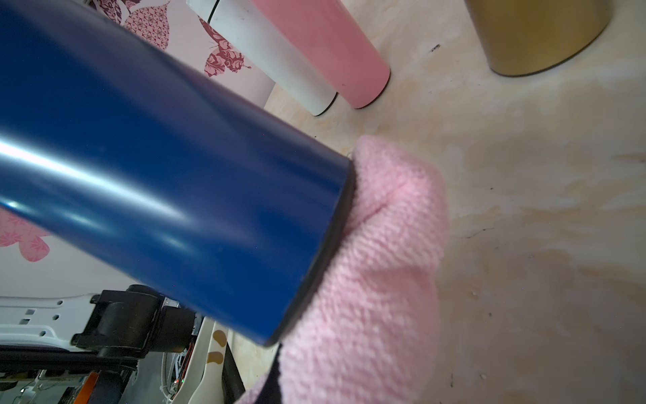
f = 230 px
(1) the depth at the bunched cloth near (384,262) in centimeters?
Solution: 5.6 cm.
(2) What's the distance from my viewpoint to the thermos near (157,175) in centimeters?
Solution: 5.7 cm.
(3) What's the z-distance of the spot at (106,364) from the camera in centimeters?
Solution: 59.6 cm.
(4) what depth is the spot at (287,151) at
(Unit: centimeters)
Solution: 6.5 cm.
(5) I'd like the distance from the camera to the spot at (114,126). (Unit: centimeters)
Solution: 5.7 cm.
(6) Along the viewing direction, how far away is the spot at (511,334) in centimeters?
Solution: 12.4 cm.
